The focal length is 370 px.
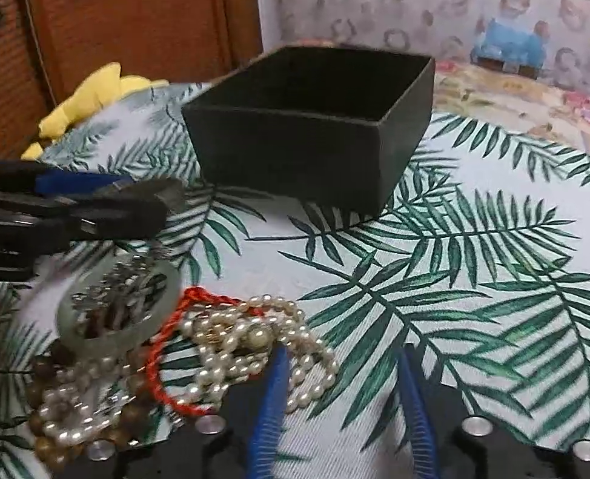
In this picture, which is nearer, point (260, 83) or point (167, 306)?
point (167, 306)

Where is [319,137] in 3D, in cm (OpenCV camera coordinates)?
(1.1, -5.1, 18.1)

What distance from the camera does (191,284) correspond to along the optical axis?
0.615ft

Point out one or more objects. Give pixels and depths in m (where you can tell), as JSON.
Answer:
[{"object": "yellow plush", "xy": [91, 102], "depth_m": 0.636}, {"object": "palm-leaf cloth", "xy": [527, 277], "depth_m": 0.157}, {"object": "pearl strands", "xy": [255, 339]}]

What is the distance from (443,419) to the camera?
7.7 cm

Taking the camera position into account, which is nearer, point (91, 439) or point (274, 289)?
point (91, 439)

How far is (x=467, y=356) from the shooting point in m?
0.135

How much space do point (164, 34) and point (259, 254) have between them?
116.6cm

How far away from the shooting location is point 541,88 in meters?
1.020

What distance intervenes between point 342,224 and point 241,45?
4.711 ft

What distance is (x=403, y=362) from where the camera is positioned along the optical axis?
11.1 centimetres

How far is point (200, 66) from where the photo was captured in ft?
4.039

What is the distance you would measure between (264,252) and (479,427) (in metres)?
0.143

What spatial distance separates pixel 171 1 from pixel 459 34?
1.445 m

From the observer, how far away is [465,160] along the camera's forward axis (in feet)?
0.763

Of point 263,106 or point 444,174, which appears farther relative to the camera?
point 263,106

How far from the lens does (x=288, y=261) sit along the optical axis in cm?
18.8

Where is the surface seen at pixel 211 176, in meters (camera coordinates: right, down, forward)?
(-0.057, -0.043, 0.247)
